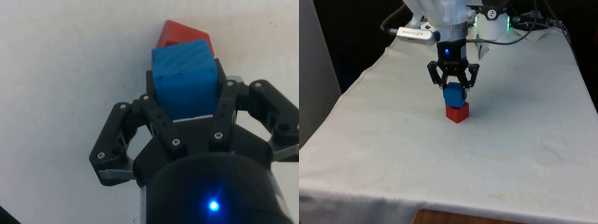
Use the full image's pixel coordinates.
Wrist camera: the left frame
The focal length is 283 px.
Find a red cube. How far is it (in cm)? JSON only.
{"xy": [179, 34], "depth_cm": 28.3}
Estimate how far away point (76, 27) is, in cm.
31.1
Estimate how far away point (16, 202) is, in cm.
53.1
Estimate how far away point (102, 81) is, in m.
0.35
